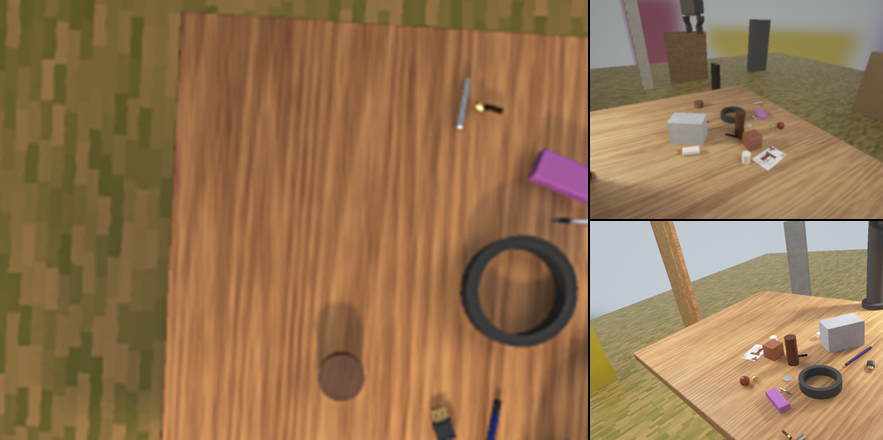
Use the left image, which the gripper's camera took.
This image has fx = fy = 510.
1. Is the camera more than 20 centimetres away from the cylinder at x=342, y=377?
yes
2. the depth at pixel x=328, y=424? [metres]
I'd estimate 0.437 metres.
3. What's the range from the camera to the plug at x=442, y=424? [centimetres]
Around 41.7 centimetres.
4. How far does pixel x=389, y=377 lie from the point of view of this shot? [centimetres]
Close to 43.8 centimetres.
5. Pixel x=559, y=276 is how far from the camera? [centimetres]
42.1 centimetres, roughly.
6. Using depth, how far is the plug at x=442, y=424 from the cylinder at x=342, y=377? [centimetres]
Roughly 10.1 centimetres.
